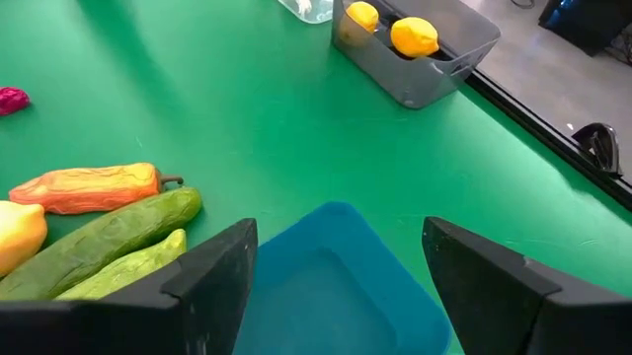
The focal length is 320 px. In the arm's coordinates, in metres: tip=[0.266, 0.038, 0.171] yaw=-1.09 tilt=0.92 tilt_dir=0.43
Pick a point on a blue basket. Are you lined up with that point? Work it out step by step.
Blue basket: at (336, 286)
Spot straight below the gripper: (311, 318)
Offset right in the picture ≈ 0.022 m
Offset up in the picture ≈ 0.027 m
Picture right, in the arm's axes = (cos(yaw), sin(yaw)) = (cos(-1.09), sin(-1.09)) = (0.462, -0.887)
Picture up, in the arm's axes = (-sin(yaw), cos(yaw)) = (0.887, 0.462)
Move = offset right * picture right + offset up * picture up = 0.022 * (0.462, -0.887) + 0.027 * (0.887, 0.462) = (0.034, -0.007) m
Goal = tip + move = (0.266, 0.038) + (0.034, -0.007) = (0.300, 0.031) m
Distance to move = sqrt(0.034^2 + (-0.007)^2) = 0.035 m
Lined up (within 0.02 m)? 0.035 >= 0.02, so no
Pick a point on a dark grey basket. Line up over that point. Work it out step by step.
Dark grey basket: at (425, 59)
Spot straight below the gripper: (311, 318)
Offset right in the picture ≈ 0.124 m
Offset up in the picture ≈ 0.269 m
Picture right, in the arm's axes = (cos(yaw), sin(yaw)) = (cos(-1.09), sin(-1.09)) = (0.462, -0.887)
Picture up, in the arm's axes = (-sin(yaw), cos(yaw)) = (0.887, 0.462)
Move = offset right * picture right + offset up * picture up = 0.124 * (0.462, -0.887) + 0.269 * (0.887, 0.462) = (0.296, 0.014) m
Goal = tip + move = (0.266, 0.038) + (0.296, 0.014) = (0.562, 0.052) m
Distance to move = sqrt(0.296^2 + 0.014^2) = 0.296 m
Already lined up (within 0.02 m)? 0.296 >= 0.02, so no
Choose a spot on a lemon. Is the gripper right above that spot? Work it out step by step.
Lemon: at (18, 232)
Spot straight below the gripper: (311, 318)
Offset right in the picture ≈ -0.225 m
Offset up in the picture ≈ 0.049 m
Picture right, in the arm's axes = (cos(yaw), sin(yaw)) = (cos(-1.09), sin(-1.09)) = (0.462, -0.887)
Picture up, in the arm's axes = (-sin(yaw), cos(yaw)) = (0.887, 0.462)
Move = offset right * picture right + offset up * picture up = -0.225 * (0.462, -0.887) + 0.049 * (0.887, 0.462) = (-0.060, 0.222) m
Goal = tip + move = (0.266, 0.038) + (-0.060, 0.222) = (0.206, 0.260) m
Distance to move = sqrt((-0.060)^2 + 0.222^2) = 0.230 m
Lined up (within 0.02 m)? 0.230 >= 0.02, so no
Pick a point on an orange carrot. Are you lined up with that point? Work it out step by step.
Orange carrot: at (89, 187)
Spot straight below the gripper: (311, 318)
Offset right in the picture ≈ -0.199 m
Offset up in the picture ≈ 0.097 m
Picture right, in the arm's axes = (cos(yaw), sin(yaw)) = (cos(-1.09), sin(-1.09)) = (0.462, -0.887)
Picture up, in the arm's axes = (-sin(yaw), cos(yaw)) = (0.887, 0.462)
Move = offset right * picture right + offset up * picture up = -0.199 * (0.462, -0.887) + 0.097 * (0.887, 0.462) = (-0.006, 0.221) m
Goal = tip + move = (0.266, 0.038) + (-0.006, 0.221) = (0.260, 0.259) m
Distance to move = sqrt((-0.006)^2 + 0.221^2) = 0.221 m
Lined up (within 0.02 m)? 0.221 >= 0.02, so no
